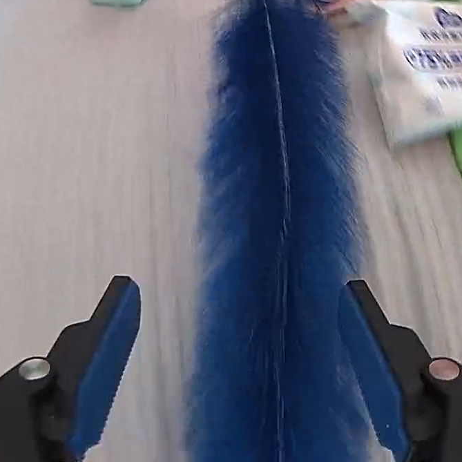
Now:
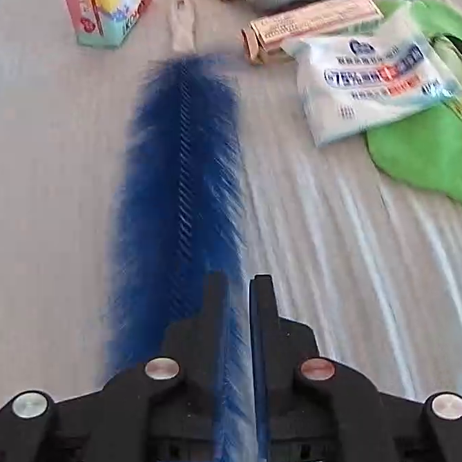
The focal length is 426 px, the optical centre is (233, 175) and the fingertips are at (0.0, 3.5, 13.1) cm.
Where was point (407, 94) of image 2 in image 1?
out of view
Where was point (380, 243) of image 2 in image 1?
out of view
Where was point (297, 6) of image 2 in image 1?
out of view
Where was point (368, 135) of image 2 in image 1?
[456, 137]
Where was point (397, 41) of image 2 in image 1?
out of view
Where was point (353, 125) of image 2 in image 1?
[440, 122]
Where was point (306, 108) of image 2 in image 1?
[378, 93]
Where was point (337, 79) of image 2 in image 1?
[420, 58]
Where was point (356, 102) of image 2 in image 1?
[444, 91]
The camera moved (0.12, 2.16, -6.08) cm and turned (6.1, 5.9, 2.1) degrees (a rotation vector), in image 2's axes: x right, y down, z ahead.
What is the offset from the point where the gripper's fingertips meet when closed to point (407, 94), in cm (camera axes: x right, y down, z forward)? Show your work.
Match in image 1: out of view, so can't triangulate
Depth ~ 24.4 cm
Right of the camera ~ 10.8 cm
Down from the camera ~ -5.0 cm
Offset = (right, down, depth) - fingertips = (10.8, -5.0, 24.4) - (0.0, 3.5, 13.1) = (10.8, -8.5, 11.3) cm
Between the fingers? no
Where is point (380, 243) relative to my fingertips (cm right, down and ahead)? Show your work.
Match in image 1: out of view, so can't triangulate
Depth ~ 21.6 cm
Right of the camera ~ 7.9 cm
Down from the camera ~ 3.6 cm
Offset = (right, down, depth) - fingertips = (7.9, 3.6, 21.6) - (0.0, 3.5, 13.1) = (7.9, 0.1, 8.5) cm
Between the fingers? no
